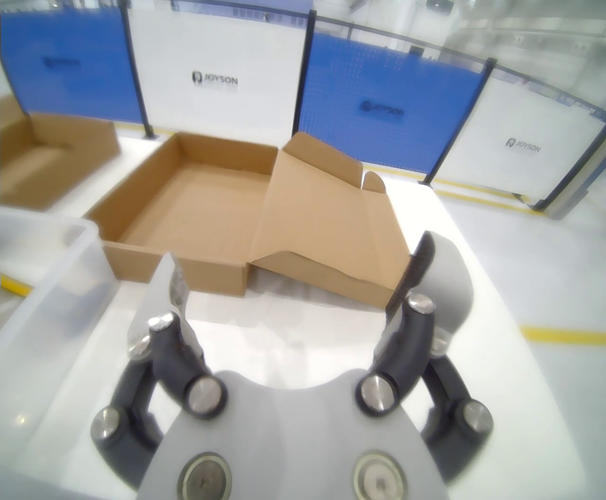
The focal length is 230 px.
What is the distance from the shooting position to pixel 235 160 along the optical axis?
50.1 centimetres

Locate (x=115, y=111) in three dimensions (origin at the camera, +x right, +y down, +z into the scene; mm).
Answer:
(-1856, -1332, 2200)

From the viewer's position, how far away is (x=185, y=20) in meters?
1.669

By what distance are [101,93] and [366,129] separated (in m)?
2.605

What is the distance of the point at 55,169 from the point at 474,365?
69.4cm

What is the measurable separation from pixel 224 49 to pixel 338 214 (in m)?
2.170

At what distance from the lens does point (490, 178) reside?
2459 millimetres

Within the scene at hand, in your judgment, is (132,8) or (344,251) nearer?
(344,251)

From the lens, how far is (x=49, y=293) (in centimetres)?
17.3

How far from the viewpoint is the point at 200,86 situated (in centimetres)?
198.7

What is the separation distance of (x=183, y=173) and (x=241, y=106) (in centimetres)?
198.3

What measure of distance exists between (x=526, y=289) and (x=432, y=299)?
231.5 cm

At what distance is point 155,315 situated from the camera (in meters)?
0.083

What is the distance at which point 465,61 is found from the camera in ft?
5.740

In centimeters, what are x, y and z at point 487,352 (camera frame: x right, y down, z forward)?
(25.7, 14.8, 29.5)

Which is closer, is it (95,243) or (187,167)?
(95,243)

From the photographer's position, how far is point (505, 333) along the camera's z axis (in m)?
0.320

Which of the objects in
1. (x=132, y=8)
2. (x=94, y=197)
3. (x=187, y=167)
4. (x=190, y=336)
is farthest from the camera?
(x=132, y=8)

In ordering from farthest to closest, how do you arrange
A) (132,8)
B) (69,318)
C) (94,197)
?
(132,8), (94,197), (69,318)

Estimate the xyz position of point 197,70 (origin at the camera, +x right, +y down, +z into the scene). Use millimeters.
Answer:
(-873, -1490, 1899)

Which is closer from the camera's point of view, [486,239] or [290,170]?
[290,170]

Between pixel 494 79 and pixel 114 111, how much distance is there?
3.581m

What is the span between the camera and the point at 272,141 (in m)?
2.304
